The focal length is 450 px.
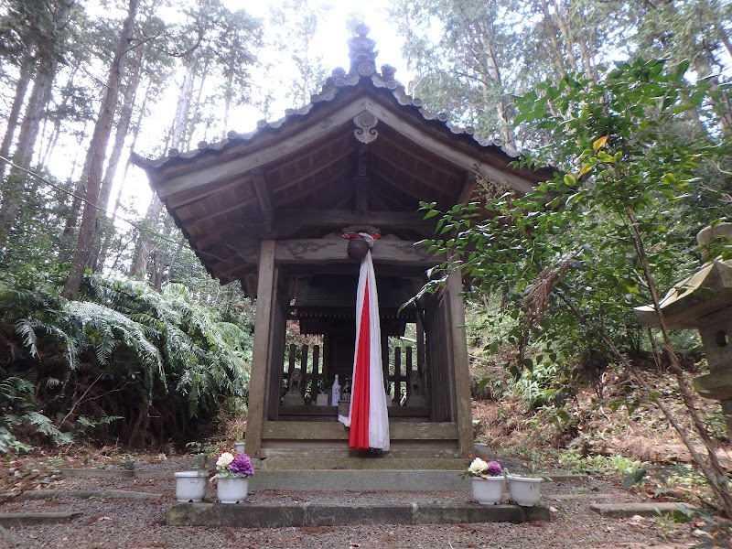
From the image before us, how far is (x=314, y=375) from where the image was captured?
691cm

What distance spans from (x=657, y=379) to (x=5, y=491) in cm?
879

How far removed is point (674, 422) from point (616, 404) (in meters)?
0.28

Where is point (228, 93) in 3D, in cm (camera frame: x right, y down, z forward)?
(-569, -747, 1850)

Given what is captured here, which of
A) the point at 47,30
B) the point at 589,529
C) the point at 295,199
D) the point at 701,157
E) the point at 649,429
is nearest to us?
the point at 701,157

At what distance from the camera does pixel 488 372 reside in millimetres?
11500

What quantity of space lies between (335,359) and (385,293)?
1.44m

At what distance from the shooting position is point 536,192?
2.32 meters

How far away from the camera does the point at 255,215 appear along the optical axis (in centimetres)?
541

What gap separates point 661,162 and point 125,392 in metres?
7.93

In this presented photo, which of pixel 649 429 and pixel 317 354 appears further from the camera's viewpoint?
pixel 317 354

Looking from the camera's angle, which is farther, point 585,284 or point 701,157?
point 585,284

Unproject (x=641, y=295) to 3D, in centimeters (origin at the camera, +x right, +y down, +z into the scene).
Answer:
(147, 11, 239)

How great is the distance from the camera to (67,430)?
620 cm

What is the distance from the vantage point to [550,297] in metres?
2.38

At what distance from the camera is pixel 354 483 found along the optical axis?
13.9 ft

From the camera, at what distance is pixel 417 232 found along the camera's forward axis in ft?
18.6

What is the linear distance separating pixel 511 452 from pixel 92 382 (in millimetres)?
6758

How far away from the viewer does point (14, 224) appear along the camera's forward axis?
321 inches

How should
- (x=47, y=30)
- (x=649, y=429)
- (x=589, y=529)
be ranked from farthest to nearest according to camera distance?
(x=47, y=30) → (x=649, y=429) → (x=589, y=529)

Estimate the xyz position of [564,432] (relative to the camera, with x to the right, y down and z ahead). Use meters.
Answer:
(3.53, 2.81, 7.97)

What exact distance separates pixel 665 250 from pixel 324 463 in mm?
3618

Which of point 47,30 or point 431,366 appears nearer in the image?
point 431,366
